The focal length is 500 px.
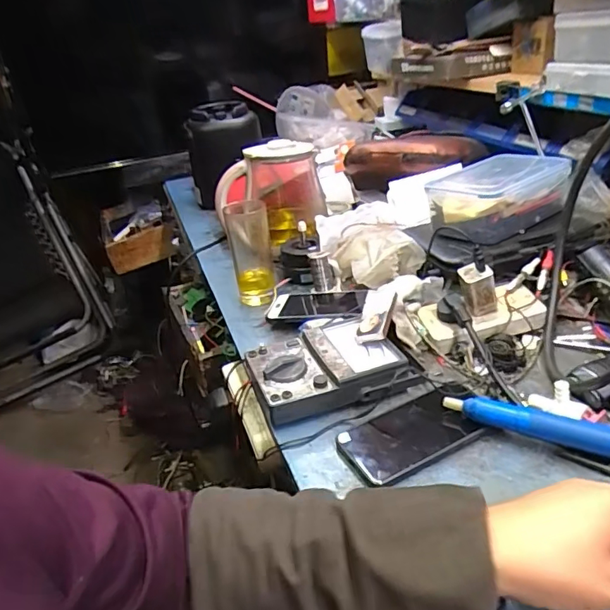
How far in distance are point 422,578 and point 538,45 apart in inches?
36.08

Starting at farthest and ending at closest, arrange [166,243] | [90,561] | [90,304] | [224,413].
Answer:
[90,304]
[224,413]
[166,243]
[90,561]

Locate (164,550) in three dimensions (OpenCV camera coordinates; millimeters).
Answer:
(-95, 166, 340)

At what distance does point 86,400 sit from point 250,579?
5.881ft

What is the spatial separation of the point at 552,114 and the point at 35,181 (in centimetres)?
167.9

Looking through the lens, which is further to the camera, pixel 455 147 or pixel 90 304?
pixel 90 304

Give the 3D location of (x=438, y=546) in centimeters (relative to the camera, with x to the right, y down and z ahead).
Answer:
(8.1, 14.7, 30.8)

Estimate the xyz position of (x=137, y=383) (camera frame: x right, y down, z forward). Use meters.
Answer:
(-0.602, 0.281, 1.810)

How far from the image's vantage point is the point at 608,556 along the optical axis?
0.297 metres

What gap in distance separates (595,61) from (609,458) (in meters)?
0.541

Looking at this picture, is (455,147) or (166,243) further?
(166,243)

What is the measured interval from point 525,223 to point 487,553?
0.554 m

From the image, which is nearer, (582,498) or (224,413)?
(582,498)

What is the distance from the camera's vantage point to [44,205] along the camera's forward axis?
1806 mm

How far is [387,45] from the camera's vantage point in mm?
1141

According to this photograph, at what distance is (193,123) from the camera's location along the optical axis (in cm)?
115.5

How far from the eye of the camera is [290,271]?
0.843 meters

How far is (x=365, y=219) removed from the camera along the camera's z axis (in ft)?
2.917

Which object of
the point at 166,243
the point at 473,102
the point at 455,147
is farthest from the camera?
the point at 166,243

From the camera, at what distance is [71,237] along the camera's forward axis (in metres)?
1.831

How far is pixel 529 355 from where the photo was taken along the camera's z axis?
62.0 cm

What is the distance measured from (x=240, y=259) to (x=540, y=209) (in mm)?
508

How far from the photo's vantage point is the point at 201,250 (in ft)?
3.337
